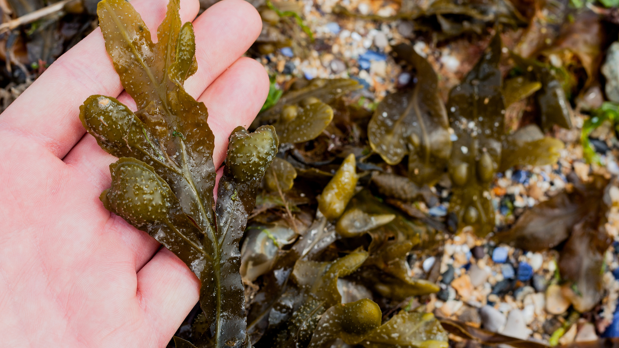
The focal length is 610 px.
From where this photo was taken, how far away is the thin twig at 64,2?
=> Approx. 230 mm
The surface at 239,25 vs the brown seaweed at 412,123, which is nearer the lens?
=> The surface at 239,25
If I drew a straight line from the thin twig at 64,2 to the brown seaweed at 412,123, how long would it be?
=> Approx. 140 mm
